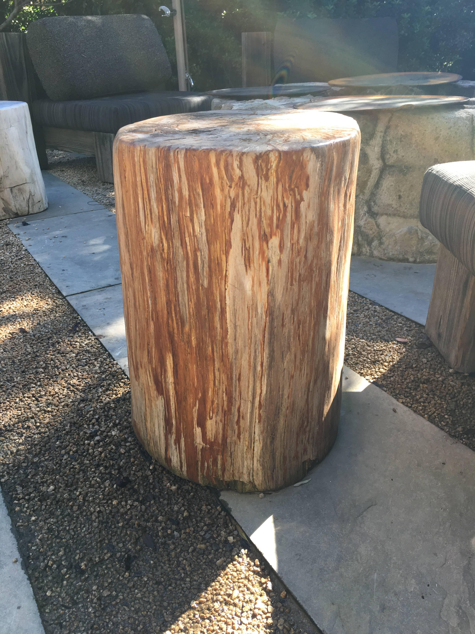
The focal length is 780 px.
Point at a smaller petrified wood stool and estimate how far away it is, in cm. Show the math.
Position in the image: (237, 288)
Opposite edges: (234, 487), (237, 113)
Size in the image = sqrt((237 - 234)**2 + (487 - 113)**2) = 374 px
Actual size ~ 59.3 cm
Distance = focal length * actual size / size in the image = 780 * 59.3 / 374 = 123.7 cm
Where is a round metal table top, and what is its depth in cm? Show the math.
Position in the image: (380, 102)
Opposite edges: (296, 106), (467, 99)
Size in the image = sqrt((467 - 296)**2 + (106 - 99)**2) = 171 px
Actual size ~ 42.4 cm
Distance = focal length * actual size / size in the image = 780 * 42.4 / 171 = 193.4 cm
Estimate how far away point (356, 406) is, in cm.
148.3
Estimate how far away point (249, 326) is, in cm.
122.1
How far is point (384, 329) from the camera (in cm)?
170.9
